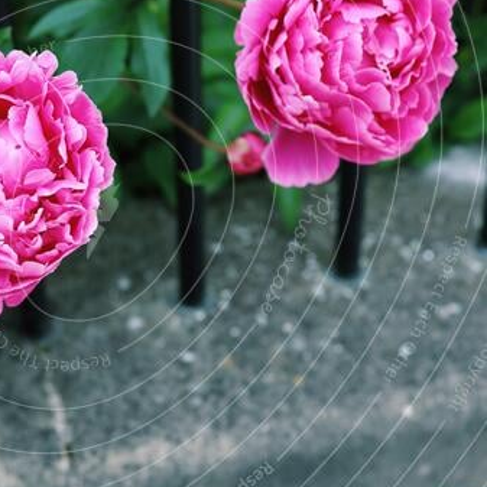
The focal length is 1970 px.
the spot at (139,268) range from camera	1.31 m
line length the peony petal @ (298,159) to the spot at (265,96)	0.05 m
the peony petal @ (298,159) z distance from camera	1.07 m
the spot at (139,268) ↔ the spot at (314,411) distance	0.15 m
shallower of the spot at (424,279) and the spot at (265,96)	the spot at (265,96)
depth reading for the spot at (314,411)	1.25 m
